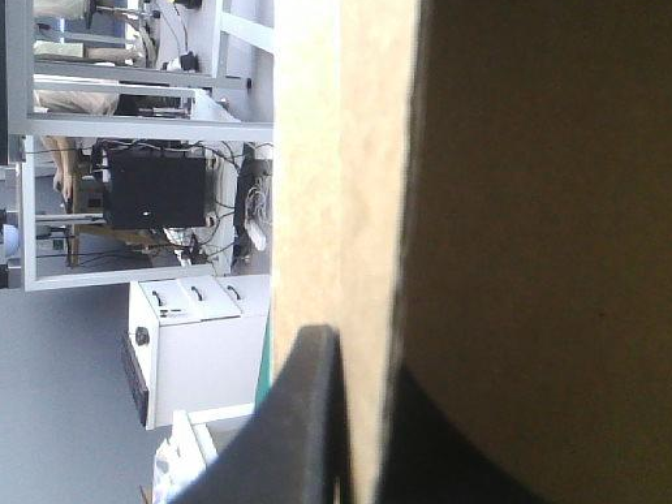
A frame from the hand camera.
What's the depth to the point at 442,461?
Options: 4 cm | 8 cm
=> 8 cm
In this picture, how far from the camera is the point at 379,474?
Options: 1 cm | 7 cm | 4 cm | 2 cm
=> 7 cm
depth from camera for the point at 378,354
Options: 2 cm | 9 cm | 4 cm
=> 9 cm
